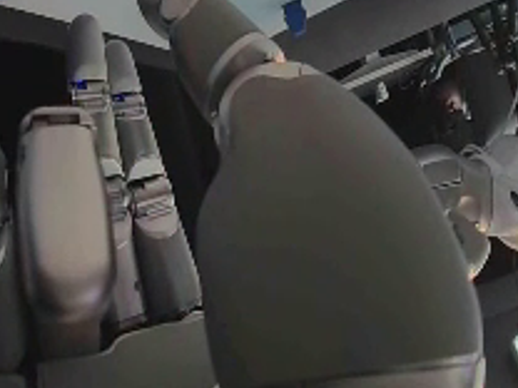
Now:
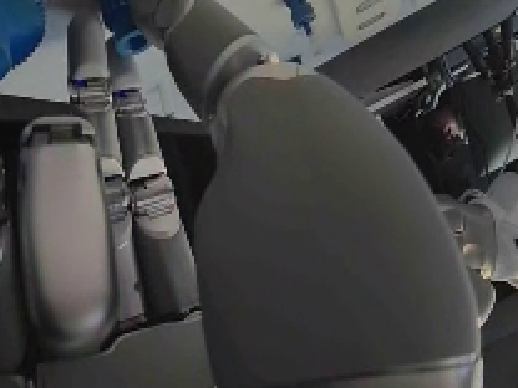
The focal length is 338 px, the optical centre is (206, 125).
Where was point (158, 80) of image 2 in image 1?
hidden
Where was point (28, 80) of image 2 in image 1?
out of view
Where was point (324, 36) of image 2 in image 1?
out of view
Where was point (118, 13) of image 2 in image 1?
out of view
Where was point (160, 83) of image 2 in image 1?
hidden
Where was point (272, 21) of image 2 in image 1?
out of view
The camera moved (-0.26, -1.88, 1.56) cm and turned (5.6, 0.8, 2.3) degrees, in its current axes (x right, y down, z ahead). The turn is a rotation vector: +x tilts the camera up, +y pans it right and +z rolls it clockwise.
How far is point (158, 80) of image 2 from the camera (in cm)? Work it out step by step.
Match in image 1: hidden, so can't triangulate
Depth by eye ≈ 21.7 cm
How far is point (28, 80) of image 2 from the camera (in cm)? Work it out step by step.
Match in image 1: out of view, so can't triangulate
Depth by eye ≈ 16.1 cm
